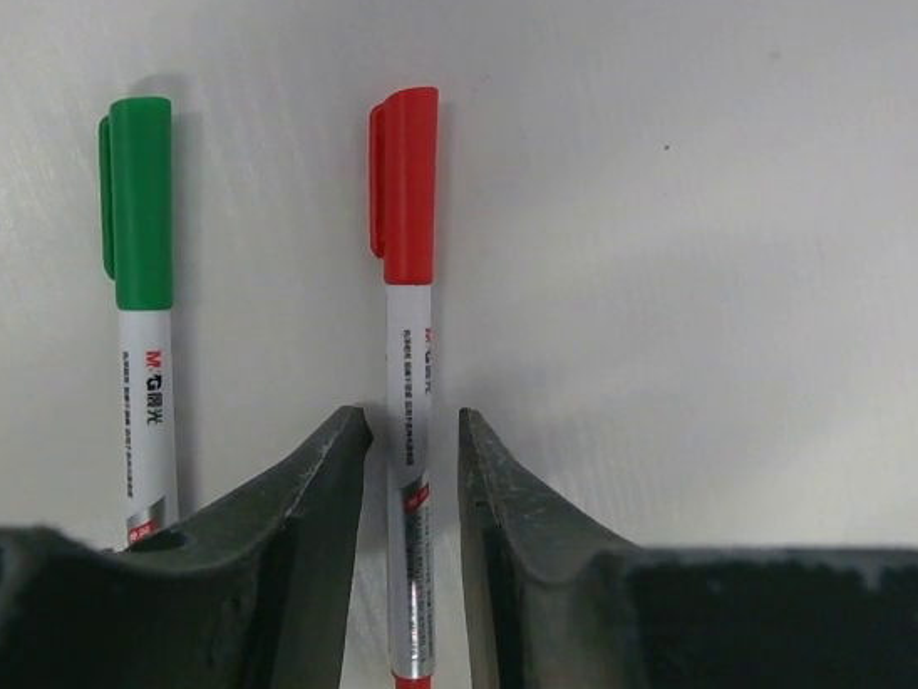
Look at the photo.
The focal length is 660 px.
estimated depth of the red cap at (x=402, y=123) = 135 mm
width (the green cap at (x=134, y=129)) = 14 mm
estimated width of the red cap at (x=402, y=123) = 14 mm
